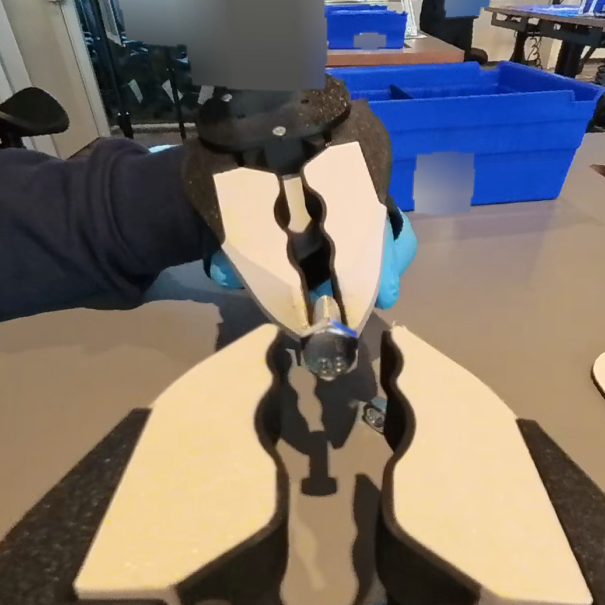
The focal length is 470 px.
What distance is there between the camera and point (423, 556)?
63mm

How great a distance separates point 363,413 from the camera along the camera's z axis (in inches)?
9.65

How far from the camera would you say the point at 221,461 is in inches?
3.17

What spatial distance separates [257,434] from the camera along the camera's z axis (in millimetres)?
87

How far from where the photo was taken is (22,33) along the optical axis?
3.27 metres

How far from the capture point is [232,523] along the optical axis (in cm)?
6.9

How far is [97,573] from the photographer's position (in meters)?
0.06

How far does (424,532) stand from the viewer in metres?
0.07
